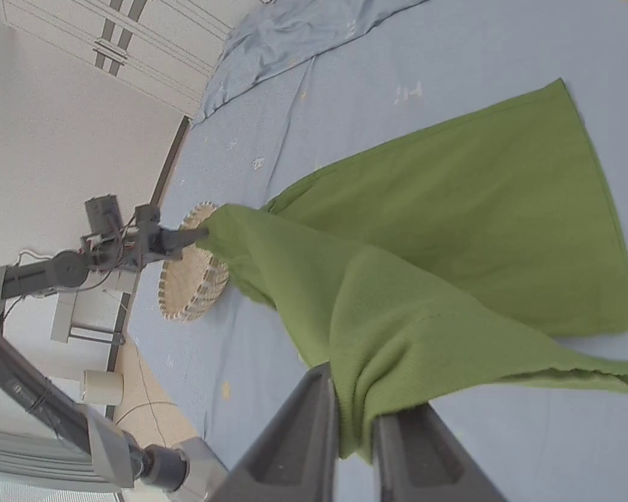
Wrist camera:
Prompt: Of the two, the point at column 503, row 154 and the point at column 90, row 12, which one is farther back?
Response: the point at column 90, row 12

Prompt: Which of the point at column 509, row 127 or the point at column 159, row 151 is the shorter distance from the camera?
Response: the point at column 509, row 127

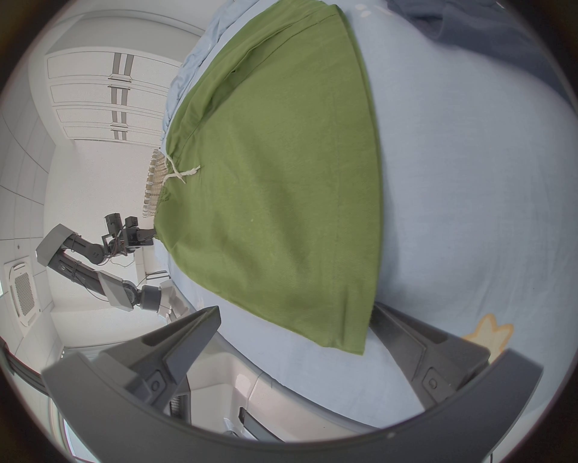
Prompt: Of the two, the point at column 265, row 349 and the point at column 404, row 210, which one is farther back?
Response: the point at column 265, row 349

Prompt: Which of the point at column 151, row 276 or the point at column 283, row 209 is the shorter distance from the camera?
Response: the point at column 283, row 209

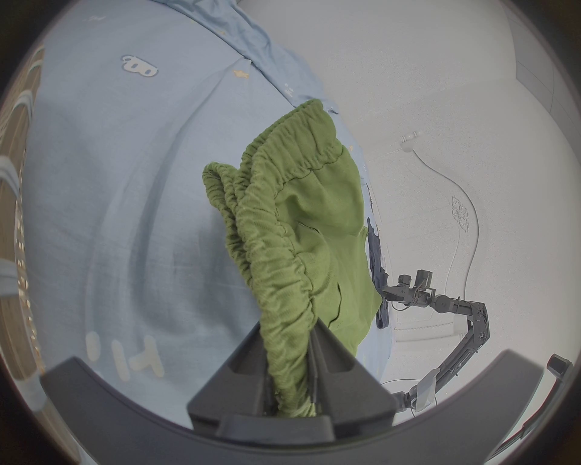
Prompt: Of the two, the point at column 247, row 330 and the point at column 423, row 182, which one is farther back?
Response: the point at column 423, row 182

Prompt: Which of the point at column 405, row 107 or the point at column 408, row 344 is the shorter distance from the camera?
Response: the point at column 408, row 344

